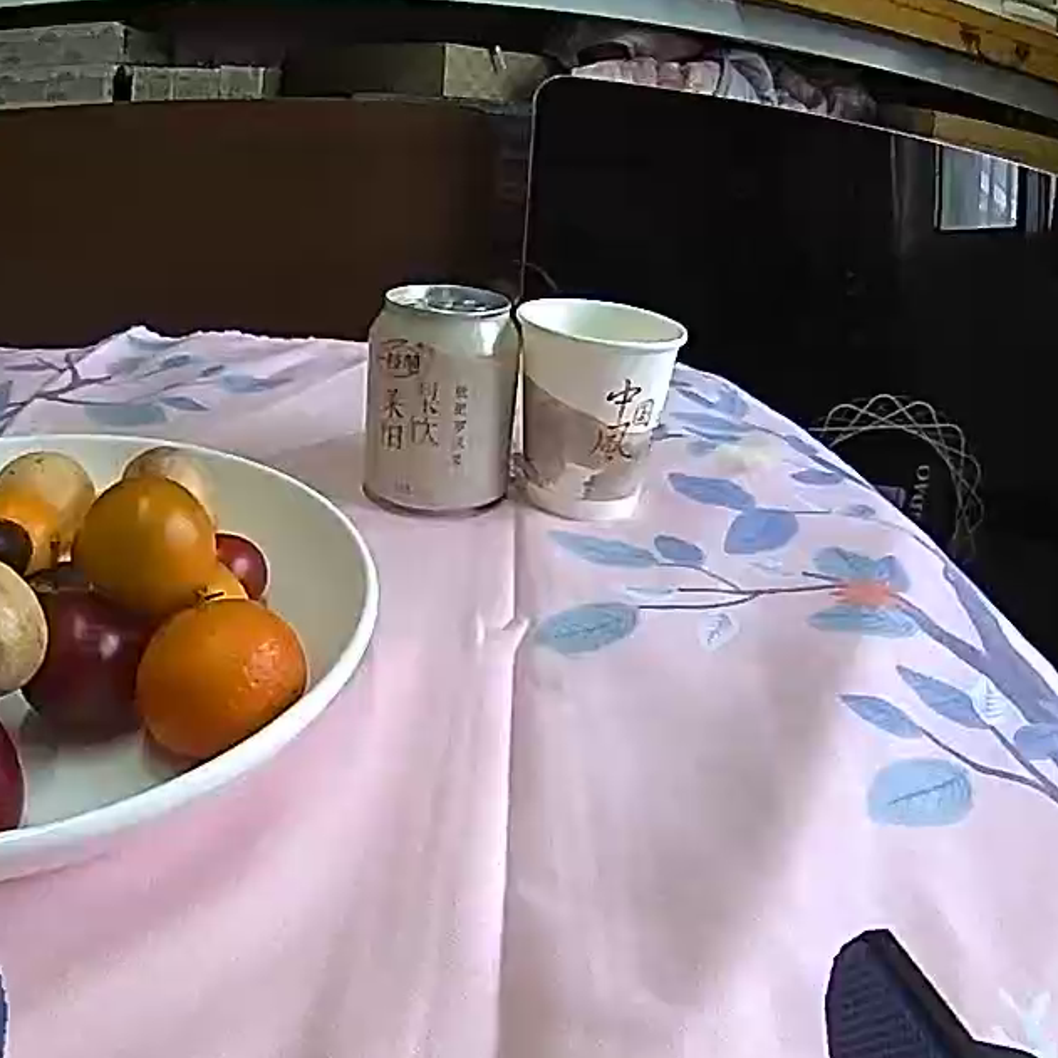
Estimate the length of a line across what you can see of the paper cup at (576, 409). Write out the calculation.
Physical size: about 5.9 cm
Opposite edges: (522, 409), (661, 409)
Size in pixels = 661 - 522 = 139 px
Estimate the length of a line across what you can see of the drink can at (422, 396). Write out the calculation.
Physical size: about 6.2 cm
Opposite edges: (367, 395), (514, 400)
Size in pixels = sqrt((514 - 367)^2 + (400 - 395)^2) = 147 px
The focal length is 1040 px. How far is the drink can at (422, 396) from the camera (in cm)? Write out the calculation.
Depth = focal length * physical size / size in pixels = 1040 * 6.2 / 147 = 43.9 cm
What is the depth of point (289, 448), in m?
0.493
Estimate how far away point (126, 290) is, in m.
1.127
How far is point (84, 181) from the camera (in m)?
1.074
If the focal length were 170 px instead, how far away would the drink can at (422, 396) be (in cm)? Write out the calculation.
Depth = focal length * physical size / size in pixels = 170 * 6.2 / 147 = 7.2 cm
